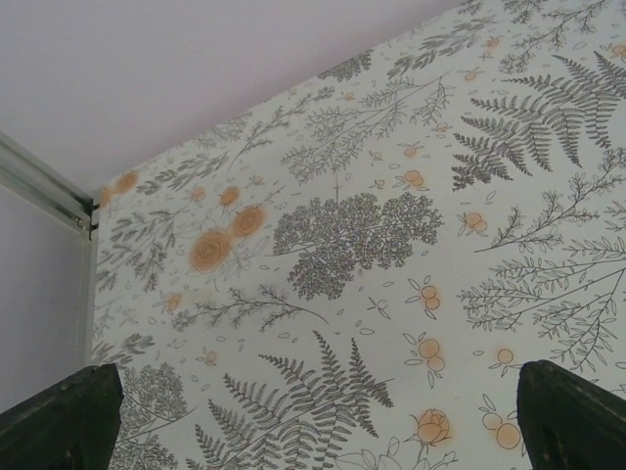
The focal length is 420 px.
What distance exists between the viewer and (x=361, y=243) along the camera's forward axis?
313mm

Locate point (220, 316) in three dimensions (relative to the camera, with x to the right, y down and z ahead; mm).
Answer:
(-71, 62, 324)

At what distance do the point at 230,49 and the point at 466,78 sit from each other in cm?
21.5

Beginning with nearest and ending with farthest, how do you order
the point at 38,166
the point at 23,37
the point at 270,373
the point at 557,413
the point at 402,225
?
the point at 557,413, the point at 270,373, the point at 402,225, the point at 23,37, the point at 38,166

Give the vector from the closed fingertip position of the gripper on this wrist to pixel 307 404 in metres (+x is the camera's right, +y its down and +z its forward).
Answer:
(-0.004, 0.073, 0.173)

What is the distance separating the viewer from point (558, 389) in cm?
7.9

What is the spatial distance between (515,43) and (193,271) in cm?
33.3

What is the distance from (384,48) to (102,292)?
351 mm

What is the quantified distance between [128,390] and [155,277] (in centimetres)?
9.4

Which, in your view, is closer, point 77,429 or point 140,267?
point 77,429

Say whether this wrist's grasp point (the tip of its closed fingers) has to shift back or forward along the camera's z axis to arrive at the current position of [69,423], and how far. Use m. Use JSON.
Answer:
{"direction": "back", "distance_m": 0.018}

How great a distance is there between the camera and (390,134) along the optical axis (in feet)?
1.164

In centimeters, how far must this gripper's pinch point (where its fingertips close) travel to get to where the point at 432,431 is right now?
17.4

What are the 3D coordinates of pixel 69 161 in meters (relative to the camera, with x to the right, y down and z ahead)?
(-0.264, -0.080, 0.454)

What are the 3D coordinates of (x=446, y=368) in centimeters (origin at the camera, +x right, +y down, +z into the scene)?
(7.9, 7.9, 25.1)

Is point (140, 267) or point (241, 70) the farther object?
point (241, 70)

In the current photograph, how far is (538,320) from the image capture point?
24.6 centimetres

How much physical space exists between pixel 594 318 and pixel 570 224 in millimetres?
62

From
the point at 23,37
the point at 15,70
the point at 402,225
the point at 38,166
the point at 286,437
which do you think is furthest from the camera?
the point at 38,166

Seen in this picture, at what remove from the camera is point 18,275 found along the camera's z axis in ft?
1.259

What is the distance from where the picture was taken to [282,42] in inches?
15.87

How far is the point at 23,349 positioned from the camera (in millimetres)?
360

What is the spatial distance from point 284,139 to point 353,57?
0.113 meters

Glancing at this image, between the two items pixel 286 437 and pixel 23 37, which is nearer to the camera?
pixel 286 437

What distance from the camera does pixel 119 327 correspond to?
0.354 metres

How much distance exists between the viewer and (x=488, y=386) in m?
0.238

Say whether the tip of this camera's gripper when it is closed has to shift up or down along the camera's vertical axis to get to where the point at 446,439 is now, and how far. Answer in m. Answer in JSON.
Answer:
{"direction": "down", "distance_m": 0.078}
